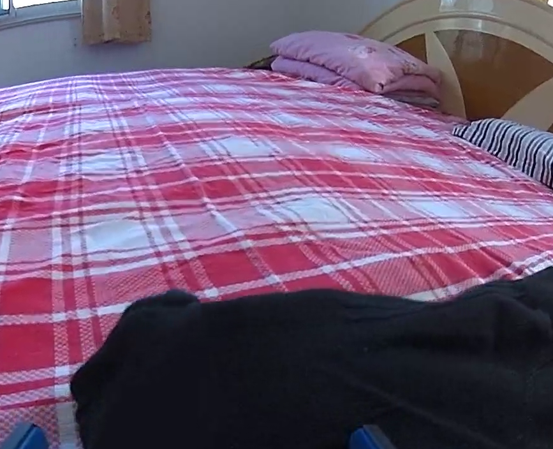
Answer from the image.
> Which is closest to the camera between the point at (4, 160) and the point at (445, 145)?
the point at (4, 160)
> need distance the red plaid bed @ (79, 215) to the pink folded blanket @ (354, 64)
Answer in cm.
114.0 centimeters
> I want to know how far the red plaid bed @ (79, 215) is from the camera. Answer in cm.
28.0 centimeters
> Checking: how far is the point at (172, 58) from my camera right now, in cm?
206.4 centimeters
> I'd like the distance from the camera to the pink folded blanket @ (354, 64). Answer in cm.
120.2 centimeters
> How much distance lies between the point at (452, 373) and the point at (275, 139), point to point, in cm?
42.5 centimeters
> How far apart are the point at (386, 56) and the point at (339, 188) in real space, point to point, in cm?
102.8 centimeters
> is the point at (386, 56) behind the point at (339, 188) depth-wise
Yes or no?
yes
